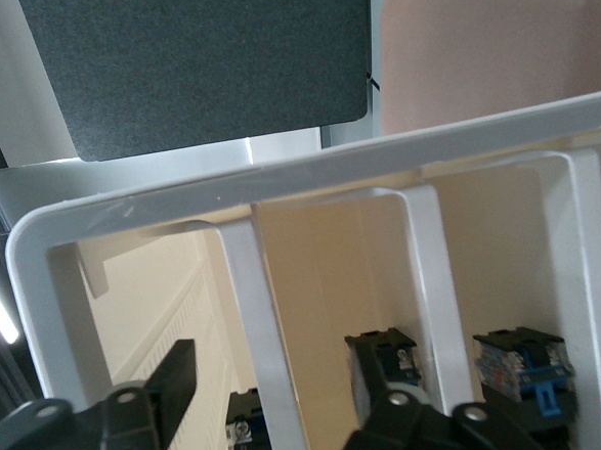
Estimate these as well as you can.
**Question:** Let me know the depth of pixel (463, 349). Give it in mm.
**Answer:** 150mm

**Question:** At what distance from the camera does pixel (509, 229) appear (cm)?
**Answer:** 20.0cm

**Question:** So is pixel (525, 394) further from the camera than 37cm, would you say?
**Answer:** No

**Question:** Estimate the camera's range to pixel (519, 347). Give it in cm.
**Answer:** 19.0cm

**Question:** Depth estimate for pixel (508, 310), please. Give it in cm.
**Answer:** 21.0cm

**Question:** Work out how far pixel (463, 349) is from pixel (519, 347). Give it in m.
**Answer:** 0.060m

